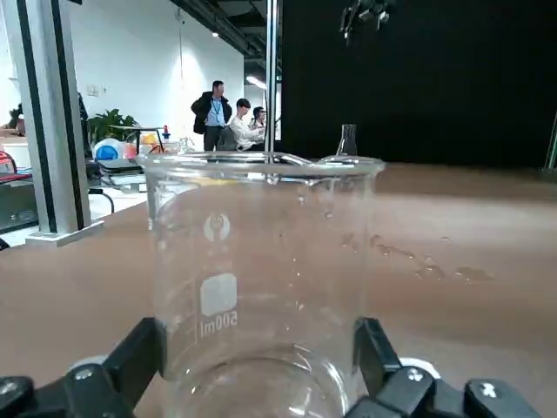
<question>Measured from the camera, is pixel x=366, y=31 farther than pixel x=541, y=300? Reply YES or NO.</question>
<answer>YES</answer>
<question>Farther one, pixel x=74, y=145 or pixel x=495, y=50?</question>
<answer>Pixel x=495, y=50</answer>
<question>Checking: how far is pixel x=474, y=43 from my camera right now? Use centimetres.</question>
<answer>129.0 centimeters</answer>
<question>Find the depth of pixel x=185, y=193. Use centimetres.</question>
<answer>12.5 centimeters</answer>
